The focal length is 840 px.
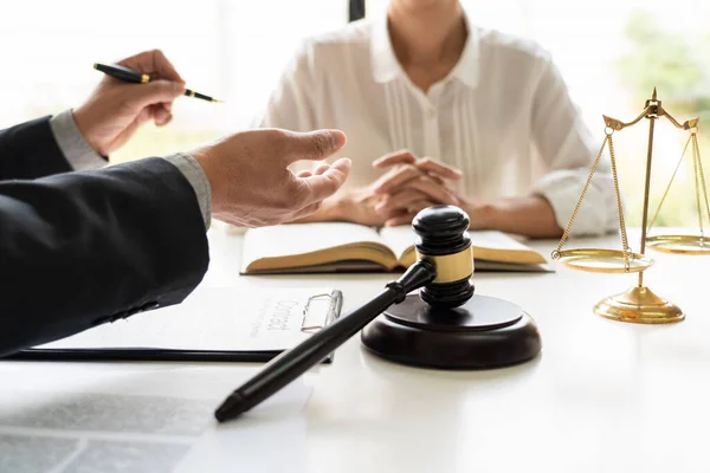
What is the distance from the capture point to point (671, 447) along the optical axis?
0.60 m

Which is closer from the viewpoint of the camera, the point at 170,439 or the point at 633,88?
the point at 170,439

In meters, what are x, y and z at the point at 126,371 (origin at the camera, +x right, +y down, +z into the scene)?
(-0.21, 0.12, 0.77)

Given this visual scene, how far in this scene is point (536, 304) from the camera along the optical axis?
105cm

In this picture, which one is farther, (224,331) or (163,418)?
(224,331)

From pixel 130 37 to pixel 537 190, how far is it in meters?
1.83

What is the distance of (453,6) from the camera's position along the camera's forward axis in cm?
199

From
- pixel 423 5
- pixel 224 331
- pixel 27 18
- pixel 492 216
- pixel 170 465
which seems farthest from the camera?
pixel 27 18

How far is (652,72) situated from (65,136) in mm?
2950

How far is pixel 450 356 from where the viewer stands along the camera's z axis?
77 centimetres

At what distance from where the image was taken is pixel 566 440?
62 centimetres

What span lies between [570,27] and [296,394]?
8.87ft

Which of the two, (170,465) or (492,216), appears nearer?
(170,465)

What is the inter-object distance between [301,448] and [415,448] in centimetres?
8

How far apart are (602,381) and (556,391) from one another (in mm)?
57

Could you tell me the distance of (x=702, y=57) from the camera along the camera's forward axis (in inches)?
141

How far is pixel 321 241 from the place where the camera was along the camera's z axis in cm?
133

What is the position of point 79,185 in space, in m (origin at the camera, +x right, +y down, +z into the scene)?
(-0.23, -0.04, 0.70)

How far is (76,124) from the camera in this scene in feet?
4.10

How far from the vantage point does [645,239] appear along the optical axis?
994mm

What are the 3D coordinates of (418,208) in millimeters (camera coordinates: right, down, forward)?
(117, -51, 1557)

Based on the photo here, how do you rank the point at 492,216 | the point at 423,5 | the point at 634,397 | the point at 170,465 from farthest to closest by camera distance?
the point at 423,5, the point at 492,216, the point at 634,397, the point at 170,465

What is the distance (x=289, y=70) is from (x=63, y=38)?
1383 mm
